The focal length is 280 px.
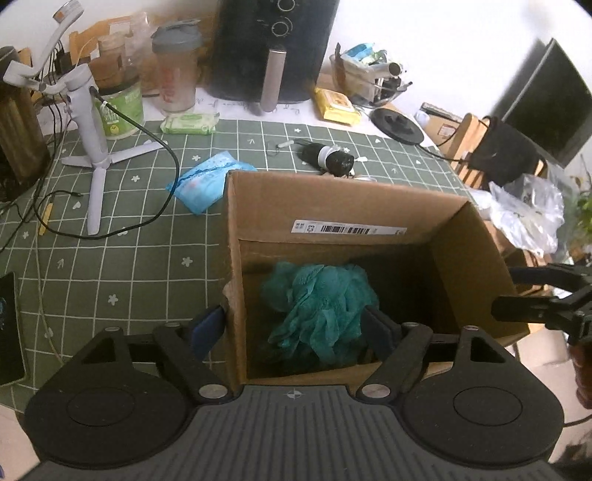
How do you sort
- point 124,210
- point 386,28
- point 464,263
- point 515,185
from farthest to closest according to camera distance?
point 386,28, point 515,185, point 124,210, point 464,263

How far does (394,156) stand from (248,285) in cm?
45.6

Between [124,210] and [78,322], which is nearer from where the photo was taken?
[78,322]

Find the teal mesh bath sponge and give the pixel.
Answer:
(318, 307)

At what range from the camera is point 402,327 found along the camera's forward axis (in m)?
0.10

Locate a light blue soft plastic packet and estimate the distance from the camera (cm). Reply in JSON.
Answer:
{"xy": [204, 181], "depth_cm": 37.5}

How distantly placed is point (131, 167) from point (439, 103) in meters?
1.15

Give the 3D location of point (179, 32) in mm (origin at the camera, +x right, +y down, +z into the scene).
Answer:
(-192, -361, 326)

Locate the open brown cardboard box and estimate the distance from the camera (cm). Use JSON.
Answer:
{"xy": [344, 200], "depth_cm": 23.5}

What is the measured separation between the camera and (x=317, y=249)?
284 mm

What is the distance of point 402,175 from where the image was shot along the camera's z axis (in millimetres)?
522

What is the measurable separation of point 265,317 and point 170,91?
0.44 metres

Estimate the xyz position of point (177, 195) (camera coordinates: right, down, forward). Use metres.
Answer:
(-0.168, -0.073, 0.369)

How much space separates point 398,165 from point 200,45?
0.46m

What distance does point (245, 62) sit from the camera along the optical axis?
450mm

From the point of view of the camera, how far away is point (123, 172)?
37.4 centimetres

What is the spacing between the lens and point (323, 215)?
24.5 centimetres

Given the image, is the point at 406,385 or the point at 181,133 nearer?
the point at 406,385

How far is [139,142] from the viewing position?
416 mm

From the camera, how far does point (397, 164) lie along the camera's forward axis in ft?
1.78
